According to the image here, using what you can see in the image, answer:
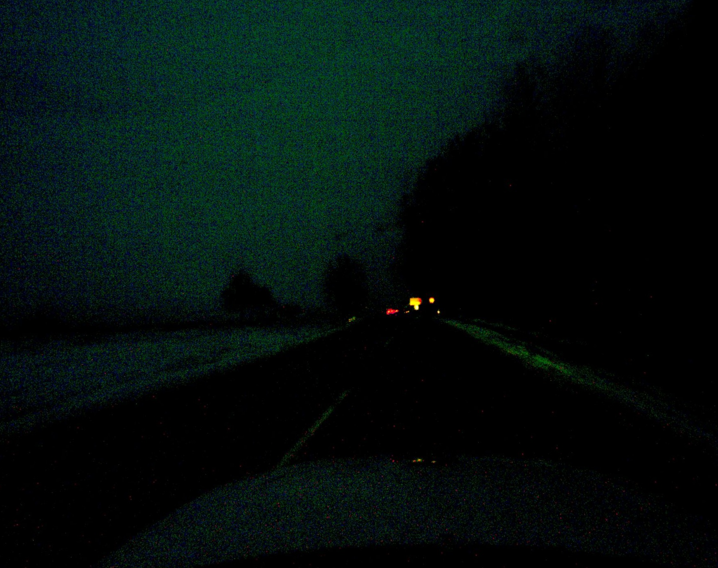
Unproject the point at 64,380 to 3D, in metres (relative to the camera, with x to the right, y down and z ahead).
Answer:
(-7.14, 2.41, 11.00)

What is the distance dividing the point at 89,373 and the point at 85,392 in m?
2.00

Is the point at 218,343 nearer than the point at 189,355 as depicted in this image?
No

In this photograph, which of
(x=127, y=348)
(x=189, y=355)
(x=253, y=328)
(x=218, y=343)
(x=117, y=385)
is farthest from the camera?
(x=253, y=328)

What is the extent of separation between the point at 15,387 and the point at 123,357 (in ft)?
14.1

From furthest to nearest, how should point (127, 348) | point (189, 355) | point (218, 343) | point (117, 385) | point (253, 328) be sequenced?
point (253, 328) → point (218, 343) → point (127, 348) → point (189, 355) → point (117, 385)

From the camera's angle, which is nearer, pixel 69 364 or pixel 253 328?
pixel 69 364

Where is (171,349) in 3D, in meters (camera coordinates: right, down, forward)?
(-7.20, 2.60, 16.90)

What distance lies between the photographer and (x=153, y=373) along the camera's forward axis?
41.2 feet

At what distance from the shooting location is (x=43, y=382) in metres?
10.8

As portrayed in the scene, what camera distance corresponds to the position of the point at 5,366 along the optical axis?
13.3m

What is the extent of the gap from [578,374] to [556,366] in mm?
932

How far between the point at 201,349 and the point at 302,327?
57.0ft

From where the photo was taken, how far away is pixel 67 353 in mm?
15927

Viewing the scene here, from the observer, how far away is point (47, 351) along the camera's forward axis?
55.1 feet

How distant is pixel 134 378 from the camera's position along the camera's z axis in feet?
39.1

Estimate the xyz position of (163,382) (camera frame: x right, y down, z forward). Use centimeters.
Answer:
(-448, 231, 1011)

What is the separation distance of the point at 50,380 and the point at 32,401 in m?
2.34

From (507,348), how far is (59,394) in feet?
36.6

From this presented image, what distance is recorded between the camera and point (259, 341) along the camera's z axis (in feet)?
71.1

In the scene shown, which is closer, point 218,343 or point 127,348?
point 127,348

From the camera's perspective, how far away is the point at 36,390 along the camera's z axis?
999 cm

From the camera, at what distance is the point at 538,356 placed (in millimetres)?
9675
